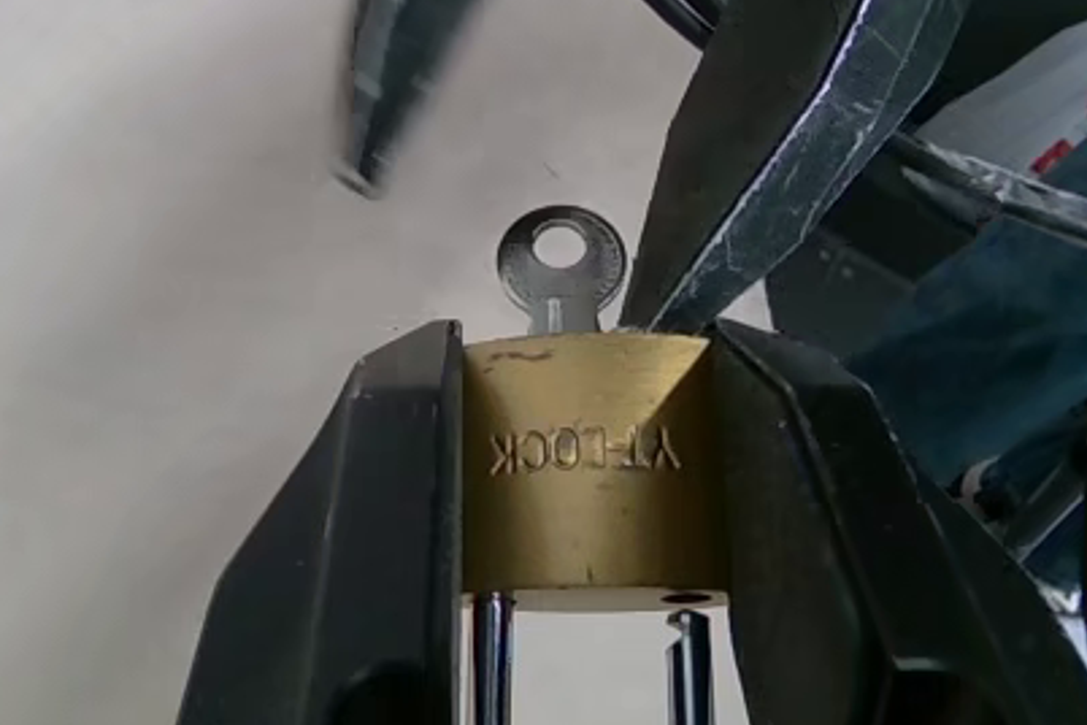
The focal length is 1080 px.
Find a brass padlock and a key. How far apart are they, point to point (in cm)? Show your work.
Brass padlock: at (593, 463), depth ≈ 9.3 cm
Key: at (563, 255), depth ≈ 10.7 cm
Gap in the image plane ≈ 1.9 cm
Depth gap = 10.7 − 9.3 = 1.4 cm
Total distance = √(gap in the image plane² + depth gap²) = √(1.9² + 1.4²) = 2.4 cm
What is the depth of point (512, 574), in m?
0.091
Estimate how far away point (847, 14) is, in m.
0.101
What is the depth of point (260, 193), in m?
0.289
